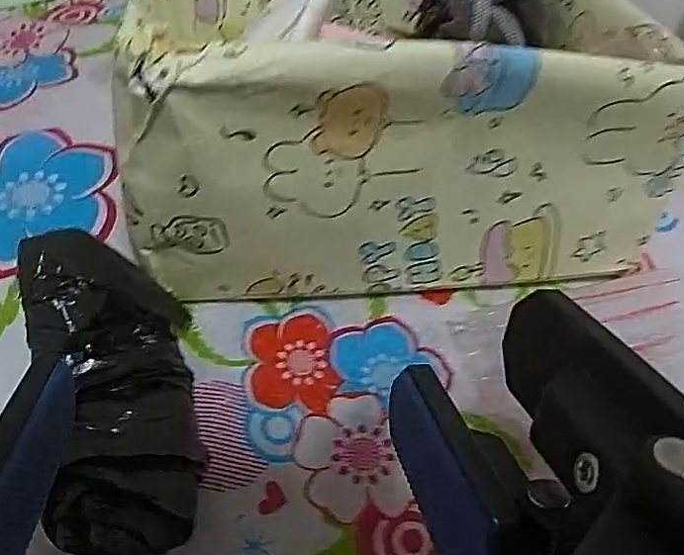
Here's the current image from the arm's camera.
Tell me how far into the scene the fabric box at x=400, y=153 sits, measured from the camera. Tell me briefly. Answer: The fabric box at x=400, y=153 sits about 17 cm away.
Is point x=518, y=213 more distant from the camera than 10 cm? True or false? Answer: true
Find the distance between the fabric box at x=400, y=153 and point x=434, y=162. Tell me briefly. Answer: 1 cm
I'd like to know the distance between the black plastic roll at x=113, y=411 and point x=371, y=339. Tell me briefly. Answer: Around 10 cm, point to point.
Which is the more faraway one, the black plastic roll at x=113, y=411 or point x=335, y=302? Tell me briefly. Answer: I think point x=335, y=302.
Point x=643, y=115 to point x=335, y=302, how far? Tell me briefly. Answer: About 12 cm apart.
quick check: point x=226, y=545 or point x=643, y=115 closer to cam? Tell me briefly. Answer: Point x=226, y=545 sits closer.
